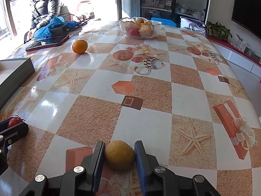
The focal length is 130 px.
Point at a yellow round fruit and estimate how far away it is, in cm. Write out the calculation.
Position in the image: (120, 155)
Endpoints: (105, 147), (133, 164)
Span in pixels = √((133 - 105)² + (164 - 147)²) = 33 px
True span ≈ 2.8 cm
Distance = focal length · true span / span in pixels = 130 · 2.8 / 33 = 11.0 cm
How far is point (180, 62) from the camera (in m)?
0.23
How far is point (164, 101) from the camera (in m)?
0.17
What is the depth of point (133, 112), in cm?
15.5
